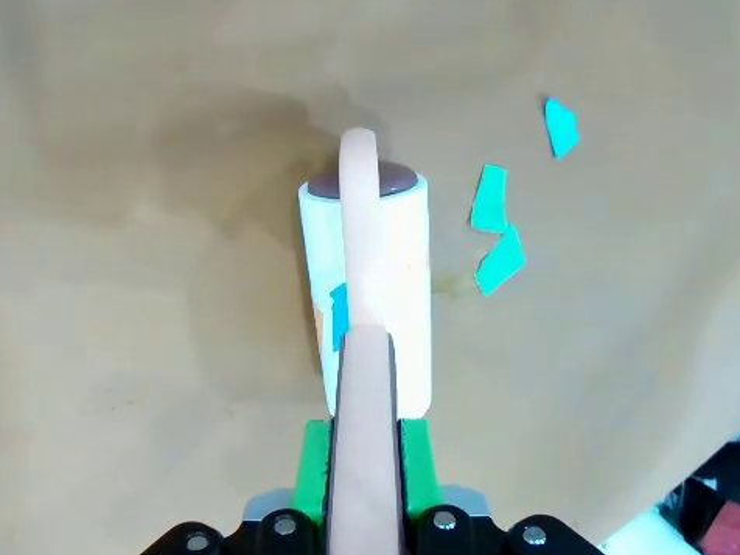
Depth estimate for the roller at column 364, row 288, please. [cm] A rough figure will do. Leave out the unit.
16

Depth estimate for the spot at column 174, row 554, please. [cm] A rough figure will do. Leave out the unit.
9

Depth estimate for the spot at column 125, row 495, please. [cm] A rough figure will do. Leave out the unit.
22

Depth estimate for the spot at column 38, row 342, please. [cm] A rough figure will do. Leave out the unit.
18

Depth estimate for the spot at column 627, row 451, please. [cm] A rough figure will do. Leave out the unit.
46

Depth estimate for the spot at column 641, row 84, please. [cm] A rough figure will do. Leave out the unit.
30

